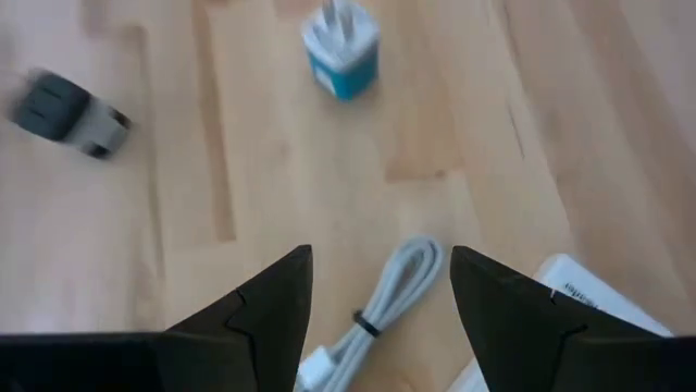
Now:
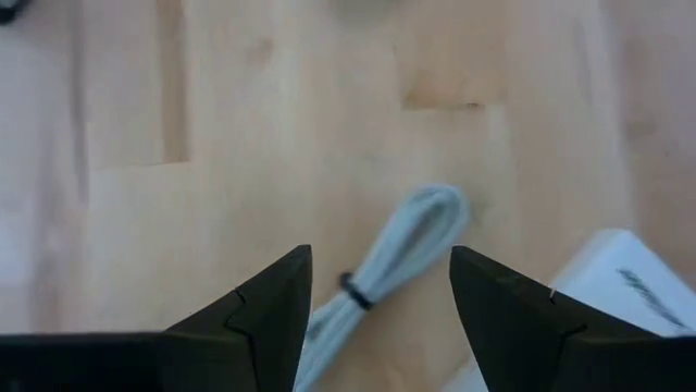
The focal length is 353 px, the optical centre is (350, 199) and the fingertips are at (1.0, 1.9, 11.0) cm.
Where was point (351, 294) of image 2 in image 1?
[362, 325]
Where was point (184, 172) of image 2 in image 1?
[233, 248]
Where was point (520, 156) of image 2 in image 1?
[480, 207]
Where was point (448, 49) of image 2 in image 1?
[415, 134]
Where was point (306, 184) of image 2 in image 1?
[320, 246]
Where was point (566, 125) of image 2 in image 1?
[512, 180]
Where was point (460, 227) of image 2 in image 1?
[439, 265]
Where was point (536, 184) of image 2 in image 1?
[495, 228]
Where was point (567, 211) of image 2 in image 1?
[521, 246]
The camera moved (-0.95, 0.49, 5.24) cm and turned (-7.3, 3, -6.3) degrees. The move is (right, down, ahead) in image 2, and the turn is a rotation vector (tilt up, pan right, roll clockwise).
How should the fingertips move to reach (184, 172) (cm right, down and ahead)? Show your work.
Same point in image 1: (233, 248)
Lens distortion: small
Without the rotation = (233, 248) rotated by (7.3, -3, 6.3) degrees = (211, 189)
Disparity in x = 211 - 184 = 27 px
Pixels from centre = 211 - 350 = -139 px
Depth = (focal length * move right - pixels from centre * move ahead) / disparity = (353 * (-0.95) - (-139) * 5.24) / 27 = (-335.35 - (-728.36)) / 27 = 393.01 / 27 = 14.6 cm
Right of the camera = (x - centre x) * depth / focal length = (184 - 350) * 14.6 / 353 = -6.9 cm
Down from the camera = (y - centre y) * depth / focal length = (172 - 199) * 14.6 / 353 = -1.1 cm
From the fingertips = (right, down, depth) - fingertips = (-6.9, -1.1, 14.6) - (1.0, 1.9, 11.0) = (-7.9, -3.0, 3.6) cm
Between the fingers? no
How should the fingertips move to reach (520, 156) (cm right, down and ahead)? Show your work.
Same point in image 1: (480, 207)
Lens distortion: small
Without the rotation = (480, 207) rotated by (7.3, -3, 6.3) degrees = (461, 175)
Disparity in x = 461 - 520 = -59 px
Pixels from centre = 461 - 350 = 111 px
Depth = (focal length * move right - pixels from centre * move ahead) / disparity = (353 * (-0.95) - 111 * 5.24) / (-59) = (-335.35 - 581.64) / (-59) = -916.99 / (-59) = 15.5 cm
Right of the camera = (x - centre x) * depth / focal length = (520 - 350) * 15.5 / 353 = 7.5 cm
Down from the camera = (y - centre y) * depth / focal length = (156 - 199) * 15.5 / 353 = -1.9 cm
From the fingertips = (right, down, depth) - fingertips = (7.5, -1.9, 15.5) - (1.0, 1.9, 11.0) = (6.5, -3.8, 4.5) cm
Between the fingers? no
